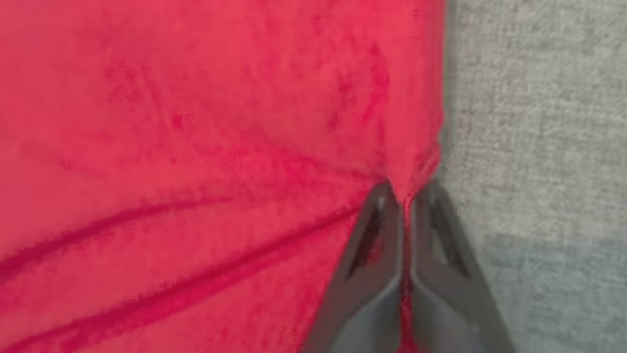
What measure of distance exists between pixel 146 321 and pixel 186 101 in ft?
0.141

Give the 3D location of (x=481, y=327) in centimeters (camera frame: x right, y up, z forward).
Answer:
(2.1, -1.9, 6.7)

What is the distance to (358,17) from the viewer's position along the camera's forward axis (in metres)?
0.097

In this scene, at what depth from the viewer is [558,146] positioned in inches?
3.71

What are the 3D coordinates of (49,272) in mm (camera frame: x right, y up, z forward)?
(-51, -18, 116)

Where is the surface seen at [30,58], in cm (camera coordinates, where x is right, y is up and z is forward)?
(-5.5, 2.3, 11.4)

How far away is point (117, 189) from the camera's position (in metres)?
0.109

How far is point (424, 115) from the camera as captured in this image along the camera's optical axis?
0.306 feet

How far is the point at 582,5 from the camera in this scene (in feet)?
0.310

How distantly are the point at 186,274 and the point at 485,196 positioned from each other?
0.187 ft

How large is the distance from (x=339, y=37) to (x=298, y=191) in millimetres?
29

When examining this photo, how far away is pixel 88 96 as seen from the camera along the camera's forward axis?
4.37 inches

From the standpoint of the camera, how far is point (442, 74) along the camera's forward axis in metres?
0.102

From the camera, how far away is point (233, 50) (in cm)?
10.2

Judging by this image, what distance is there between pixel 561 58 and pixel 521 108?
0.039 feet

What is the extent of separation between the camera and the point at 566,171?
9.4 centimetres

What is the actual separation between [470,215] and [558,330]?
0.082 feet

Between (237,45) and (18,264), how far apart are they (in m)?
0.062
